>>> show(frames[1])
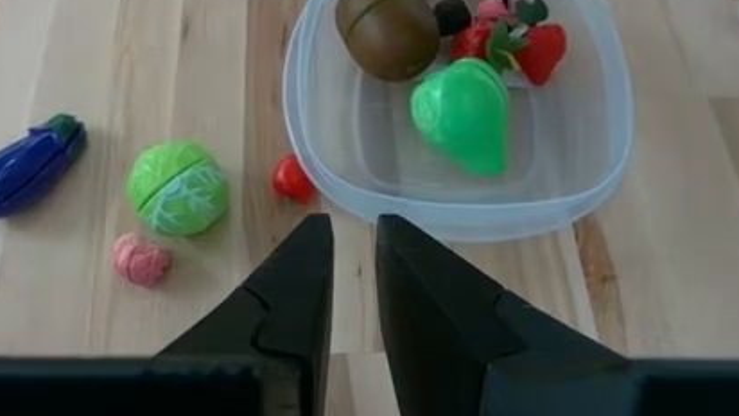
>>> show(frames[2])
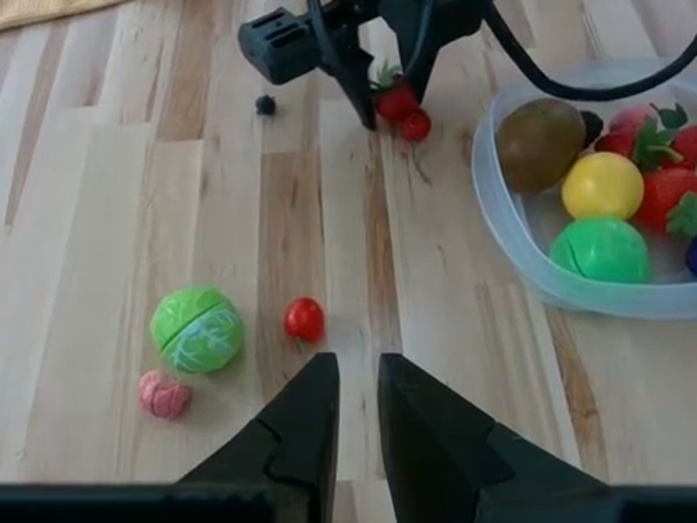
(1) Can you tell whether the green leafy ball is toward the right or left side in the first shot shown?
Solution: left
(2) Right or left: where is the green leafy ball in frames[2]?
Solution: left
